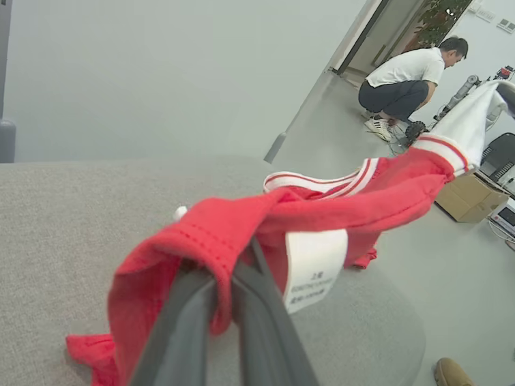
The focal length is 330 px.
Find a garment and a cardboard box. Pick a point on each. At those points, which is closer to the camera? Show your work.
Garment: at (417, 65), depth ≈ 292.4 cm
Cardboard box: at (472, 195), depth ≈ 215.6 cm
Depths: 215.6 < 292.4
Closer: cardboard box
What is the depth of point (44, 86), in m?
0.67
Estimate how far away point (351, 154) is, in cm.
256.4
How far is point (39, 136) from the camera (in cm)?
74.4
